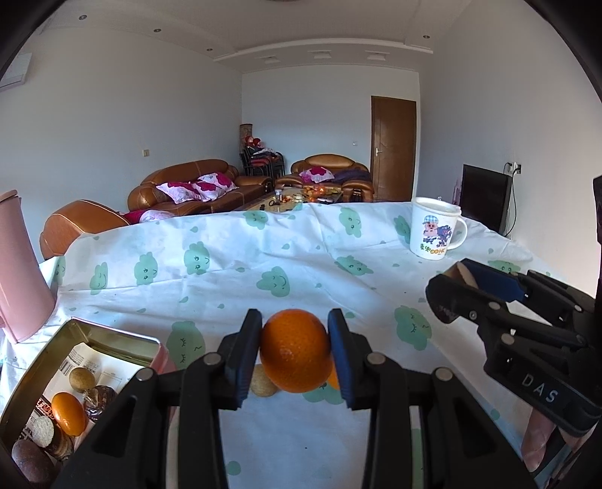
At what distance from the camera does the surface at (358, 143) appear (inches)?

148.4 in

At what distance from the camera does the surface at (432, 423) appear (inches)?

1.9 in

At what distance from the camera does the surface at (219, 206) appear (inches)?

93.6 in

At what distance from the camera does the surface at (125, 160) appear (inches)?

75.6 in

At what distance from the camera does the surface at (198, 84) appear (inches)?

104.4 in

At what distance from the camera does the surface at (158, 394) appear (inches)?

2.3 in

